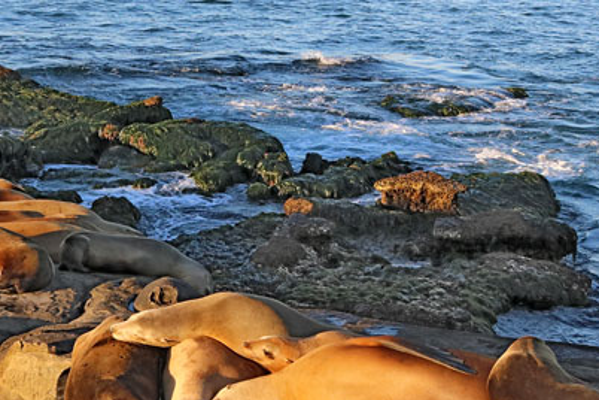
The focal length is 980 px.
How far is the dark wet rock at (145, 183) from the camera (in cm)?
1278.1
